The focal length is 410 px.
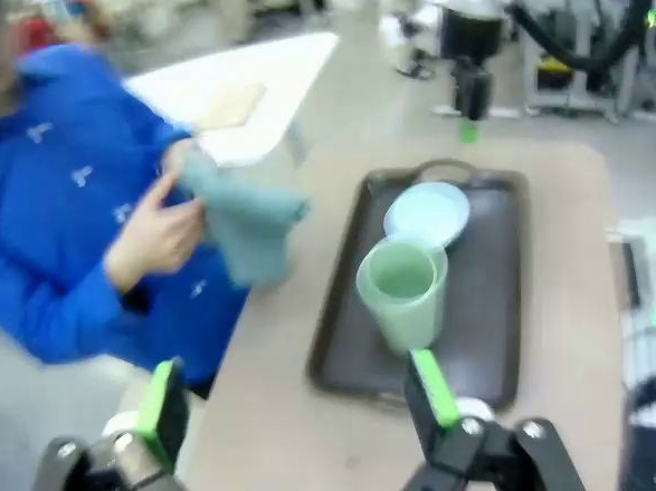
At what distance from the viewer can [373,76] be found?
8.351 ft

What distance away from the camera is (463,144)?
74.6 centimetres

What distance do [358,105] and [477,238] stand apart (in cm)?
197.1

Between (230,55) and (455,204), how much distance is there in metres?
1.141

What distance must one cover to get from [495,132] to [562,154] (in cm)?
146.0

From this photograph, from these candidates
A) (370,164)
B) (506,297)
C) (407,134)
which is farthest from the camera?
(407,134)

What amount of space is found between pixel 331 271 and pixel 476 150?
0.365m

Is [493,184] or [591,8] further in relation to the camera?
[591,8]

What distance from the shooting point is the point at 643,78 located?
1915 millimetres

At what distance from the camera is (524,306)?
1.669ft

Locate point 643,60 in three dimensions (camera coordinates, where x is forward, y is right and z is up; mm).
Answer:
(1904, 2100, 1239)

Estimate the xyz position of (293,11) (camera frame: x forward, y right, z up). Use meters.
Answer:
(3.545, -0.339, 2.313)

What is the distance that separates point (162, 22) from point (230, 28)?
4.683 feet

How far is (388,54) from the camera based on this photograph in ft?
8.803

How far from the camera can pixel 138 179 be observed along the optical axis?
580 millimetres

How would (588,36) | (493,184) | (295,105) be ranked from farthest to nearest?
(588,36) > (295,105) > (493,184)

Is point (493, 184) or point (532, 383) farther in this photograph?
point (493, 184)

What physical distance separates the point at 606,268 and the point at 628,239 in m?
0.237

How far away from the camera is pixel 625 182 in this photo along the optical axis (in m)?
1.584

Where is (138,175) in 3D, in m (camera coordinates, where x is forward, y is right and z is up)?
(0.580, -0.296, 0.110)

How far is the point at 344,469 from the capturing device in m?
0.472

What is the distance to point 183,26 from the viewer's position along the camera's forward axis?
4.499 meters
